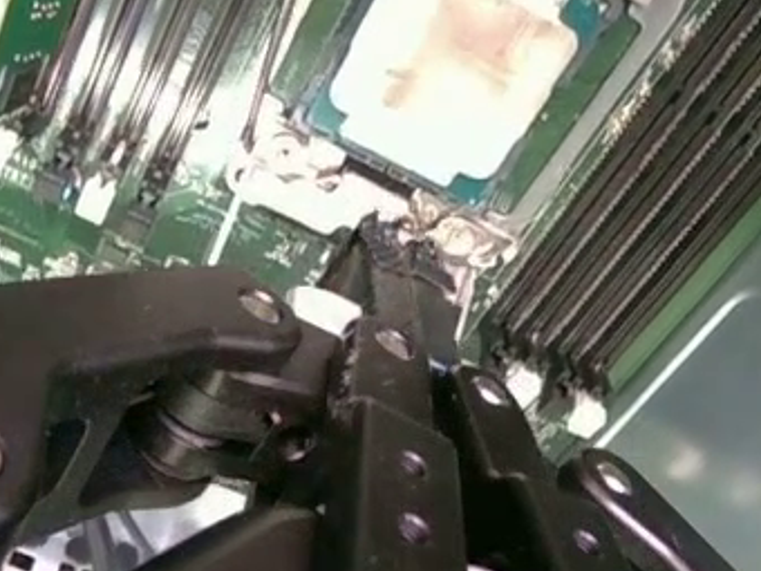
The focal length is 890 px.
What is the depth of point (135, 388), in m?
0.098
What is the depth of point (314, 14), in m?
0.190
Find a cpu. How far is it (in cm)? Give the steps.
Location: (473, 52)
Edge pixels: (368, 13), (537, 113)
Size in the image = √((537 - 368)² + (113 - 13)²) = 196 px
Real size ≈ 4.3 cm
Distance from the camera = focal length × real size / size in the image = 890 × 4.3 / 196 = 19.5 cm
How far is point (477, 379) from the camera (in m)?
0.132
